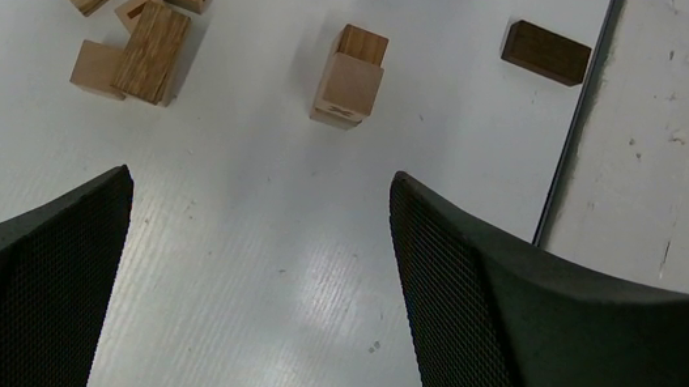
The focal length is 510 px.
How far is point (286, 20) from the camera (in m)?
0.375
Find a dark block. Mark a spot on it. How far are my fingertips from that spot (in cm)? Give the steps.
Where the fingertips would meet: at (257, 180), depth: about 14.9 cm
Dark block: at (536, 50), depth: about 37.5 cm
Ahead = object depth - fingertip depth = 37.5 - 14.9 = 22.6 cm
Right of the fingertips: about 19.7 cm
Down from the fingertips: about -6.9 cm
Total distance = sqrt(ahead^2 + right^2 + down^2) = sqrt(22.6^2 + 19.7^2 + (-6.9)^2) = 30.8 cm
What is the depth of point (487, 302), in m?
0.079
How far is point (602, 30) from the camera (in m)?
0.401
